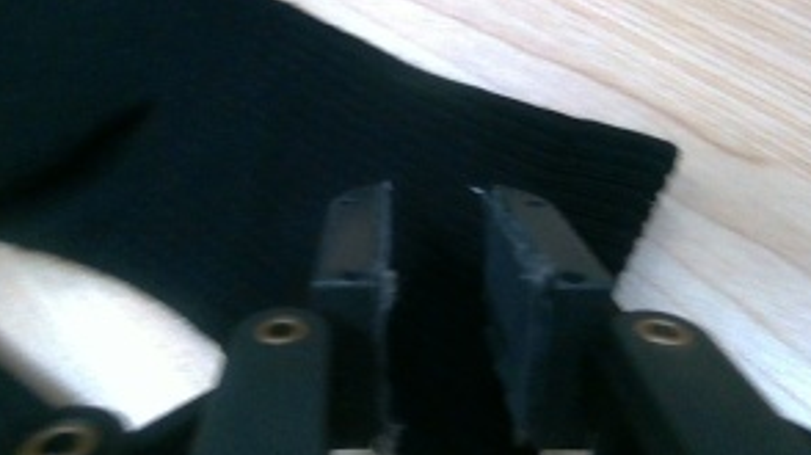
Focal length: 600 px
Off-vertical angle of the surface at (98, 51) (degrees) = 84 deg
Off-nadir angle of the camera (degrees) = 23 deg
